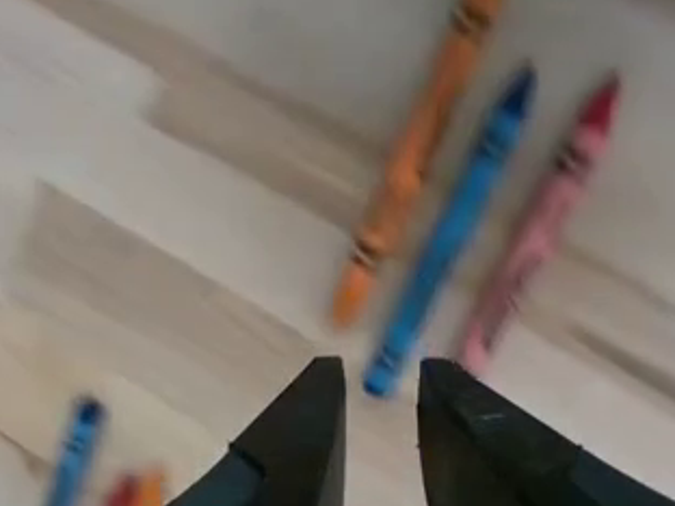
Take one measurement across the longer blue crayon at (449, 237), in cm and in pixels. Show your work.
Actual size ≈ 9.1 cm
Opposite edges: (372, 392), (533, 70)
Size in the image = √((533 − 372)² + (392 − 70)²) = 360 px
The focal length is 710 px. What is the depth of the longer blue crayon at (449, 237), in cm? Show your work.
Depth = focal length × actual size ÷ size in the image = 710 × 9.1 ÷ 360 = 17.9 cm
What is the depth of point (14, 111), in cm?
19.9
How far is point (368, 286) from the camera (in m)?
0.186
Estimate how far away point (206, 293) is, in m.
0.201
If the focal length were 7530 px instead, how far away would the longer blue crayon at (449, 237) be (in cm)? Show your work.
Depth = focal length × actual size ÷ size in the image = 7530 × 9.1 ÷ 360 = 190.3 cm
